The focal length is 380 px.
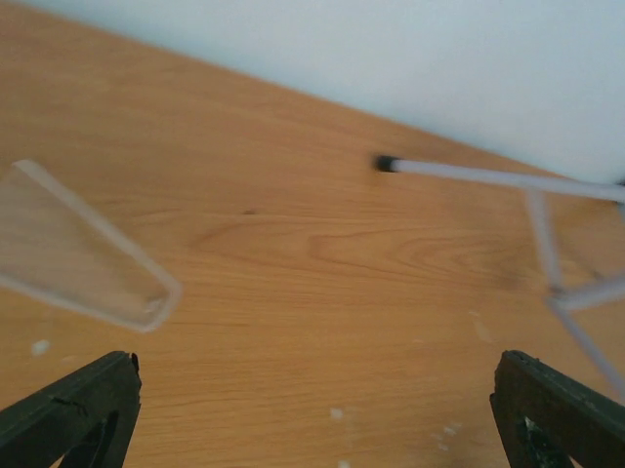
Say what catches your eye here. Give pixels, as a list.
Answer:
- clear plastic trapezoid cover (83, 253)

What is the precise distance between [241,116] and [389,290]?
0.226m

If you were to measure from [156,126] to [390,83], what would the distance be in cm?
27.1

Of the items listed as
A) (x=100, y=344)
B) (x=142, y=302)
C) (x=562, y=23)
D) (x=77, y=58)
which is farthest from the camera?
(x=562, y=23)

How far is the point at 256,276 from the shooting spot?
1.028ft

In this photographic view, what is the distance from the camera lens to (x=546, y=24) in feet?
1.309

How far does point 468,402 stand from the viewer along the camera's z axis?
1.178ft

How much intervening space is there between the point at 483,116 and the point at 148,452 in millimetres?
533

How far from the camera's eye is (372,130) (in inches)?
18.57

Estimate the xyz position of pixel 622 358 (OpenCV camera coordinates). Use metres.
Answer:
(0.425, 0.167, 0.513)

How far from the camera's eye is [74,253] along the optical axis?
0.845ft

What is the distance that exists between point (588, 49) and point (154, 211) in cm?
50.3

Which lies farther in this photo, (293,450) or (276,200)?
(276,200)

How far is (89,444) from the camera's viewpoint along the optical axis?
0.080 m

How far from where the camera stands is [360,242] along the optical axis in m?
0.383

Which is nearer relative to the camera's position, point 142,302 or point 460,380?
point 142,302

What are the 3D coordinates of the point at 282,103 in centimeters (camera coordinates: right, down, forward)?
(-2.9, -14.4, 41.7)

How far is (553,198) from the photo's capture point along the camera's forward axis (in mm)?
622
